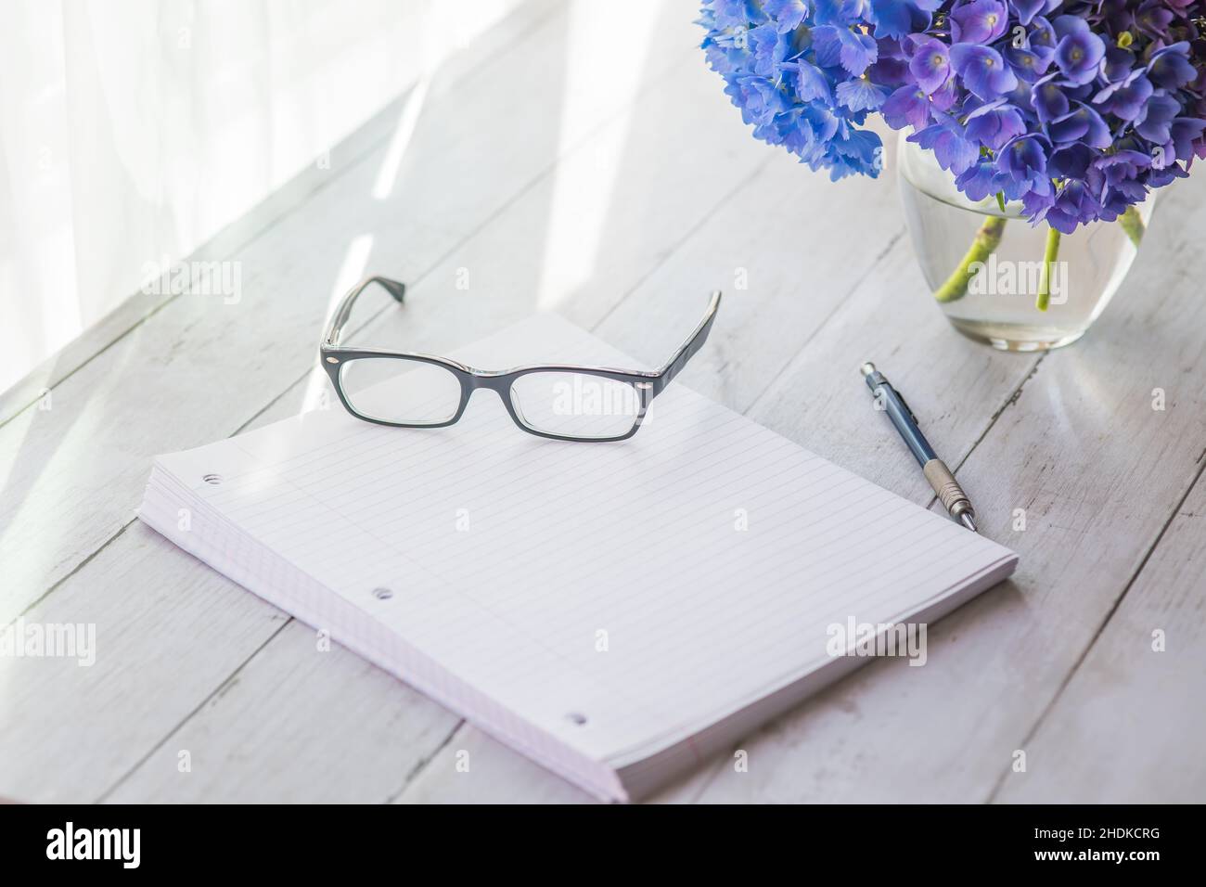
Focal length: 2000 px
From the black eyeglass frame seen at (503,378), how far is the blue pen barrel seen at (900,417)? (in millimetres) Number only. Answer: 169
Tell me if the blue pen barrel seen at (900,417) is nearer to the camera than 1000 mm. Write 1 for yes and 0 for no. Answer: 1
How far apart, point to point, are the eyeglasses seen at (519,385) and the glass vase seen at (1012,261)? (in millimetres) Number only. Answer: 217
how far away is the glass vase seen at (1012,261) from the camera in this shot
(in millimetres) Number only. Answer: 851
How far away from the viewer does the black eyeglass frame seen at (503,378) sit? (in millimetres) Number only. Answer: 797
